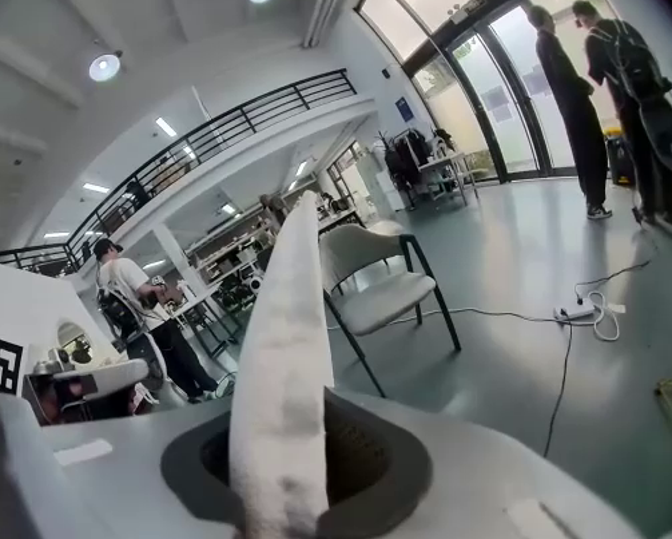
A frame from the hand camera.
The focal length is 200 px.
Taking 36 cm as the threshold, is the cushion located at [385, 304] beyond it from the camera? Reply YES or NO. YES
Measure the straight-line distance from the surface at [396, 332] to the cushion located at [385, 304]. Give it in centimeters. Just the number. 55.9
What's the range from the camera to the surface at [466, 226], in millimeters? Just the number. 2286
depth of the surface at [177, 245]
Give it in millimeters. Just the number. 3340
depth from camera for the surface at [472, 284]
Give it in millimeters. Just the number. 1367
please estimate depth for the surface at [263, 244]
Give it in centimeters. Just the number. 407.7
